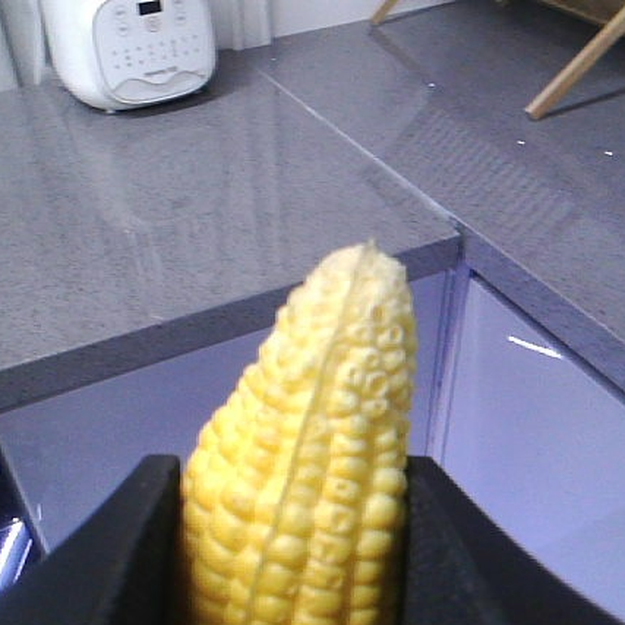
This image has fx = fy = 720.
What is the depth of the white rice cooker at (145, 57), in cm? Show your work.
Physical size: about 21.9 cm
Opposite edges: (50, 57), (217, 57)
Size in pixels = 217 - 50 = 167 px
Distance from the camera = focal length * physical size / size in pixels = 720 * 21.9 / 167 = 94.4 cm
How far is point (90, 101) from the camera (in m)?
0.956
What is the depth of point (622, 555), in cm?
65.1
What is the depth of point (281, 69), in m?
1.076
